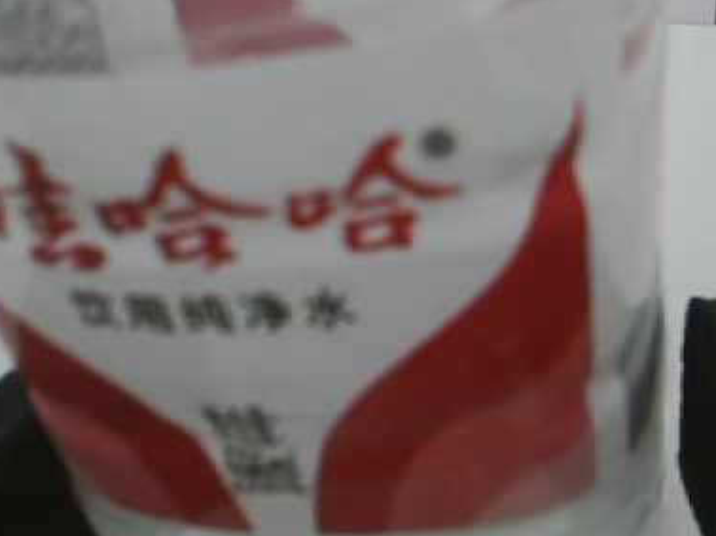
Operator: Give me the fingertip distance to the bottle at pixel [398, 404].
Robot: About 0.054 metres
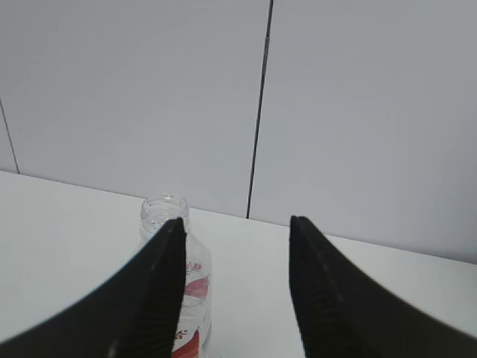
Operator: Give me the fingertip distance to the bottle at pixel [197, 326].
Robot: About 0.152 metres
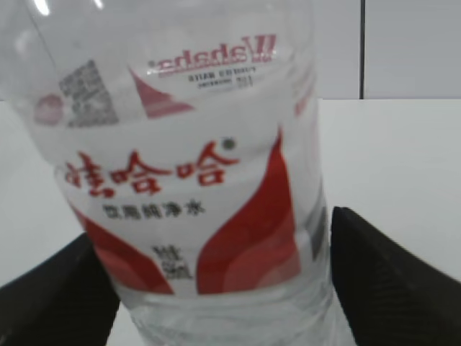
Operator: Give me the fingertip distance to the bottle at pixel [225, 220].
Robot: About 0.056 metres
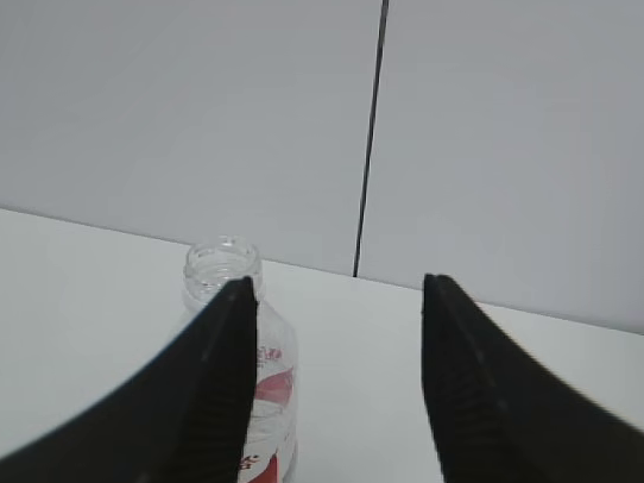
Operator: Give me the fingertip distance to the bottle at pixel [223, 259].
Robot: About 0.112 metres
